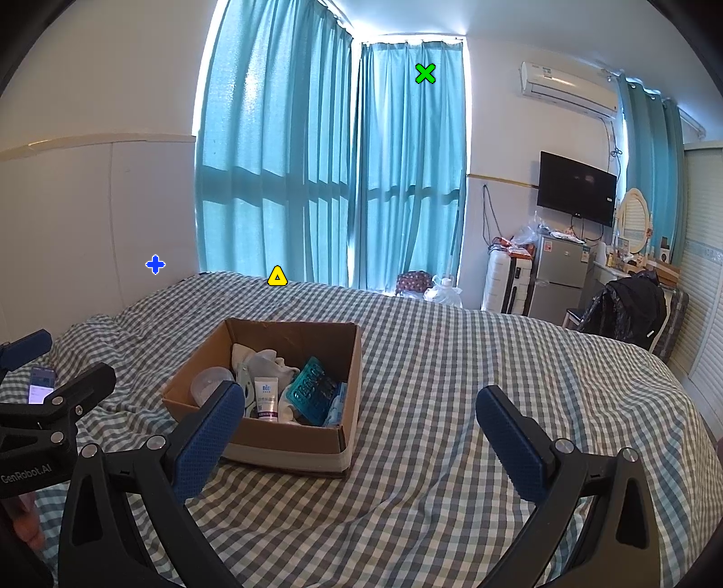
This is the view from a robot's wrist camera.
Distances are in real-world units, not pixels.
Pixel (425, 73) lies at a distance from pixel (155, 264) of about 239 cm.
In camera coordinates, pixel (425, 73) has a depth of 170 cm.
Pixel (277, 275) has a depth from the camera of 142 cm.
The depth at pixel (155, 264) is 68 cm.
